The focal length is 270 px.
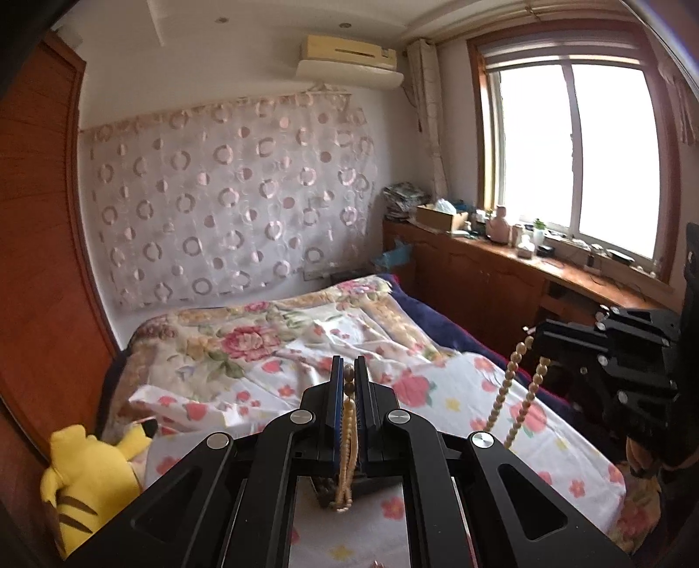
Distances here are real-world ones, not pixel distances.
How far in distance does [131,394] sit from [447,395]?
962 mm

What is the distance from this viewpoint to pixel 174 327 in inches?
41.75

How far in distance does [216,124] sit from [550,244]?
7.741 ft

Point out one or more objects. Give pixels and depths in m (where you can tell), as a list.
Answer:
- thin bead necklace (347,442)
- black jewelry box (324,487): 0.247 m
- yellow plush toy (82,476)
- white strawberry-print cloth (458,393): 0.436 m
- cluttered window ledge (523,248)
- flowered bed (270,331): 1.136 m

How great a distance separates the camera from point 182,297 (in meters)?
1.787

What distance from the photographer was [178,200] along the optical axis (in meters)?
1.526

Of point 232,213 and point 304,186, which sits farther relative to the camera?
point 304,186

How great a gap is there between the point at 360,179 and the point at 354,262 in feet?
2.327

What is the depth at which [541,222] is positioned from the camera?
4.210ft

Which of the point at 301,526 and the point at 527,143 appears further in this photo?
the point at 527,143

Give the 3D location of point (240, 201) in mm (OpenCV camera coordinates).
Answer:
(-787, -688, 1739)

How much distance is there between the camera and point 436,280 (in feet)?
6.092

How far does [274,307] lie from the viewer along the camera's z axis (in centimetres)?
133.1

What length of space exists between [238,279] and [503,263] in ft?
5.988

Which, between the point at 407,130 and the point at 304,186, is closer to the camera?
the point at 304,186

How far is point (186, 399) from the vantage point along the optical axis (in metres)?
0.703

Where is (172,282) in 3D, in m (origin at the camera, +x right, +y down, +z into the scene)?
(-1.332, -0.114, 1.708)

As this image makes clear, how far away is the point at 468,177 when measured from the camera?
1.810m
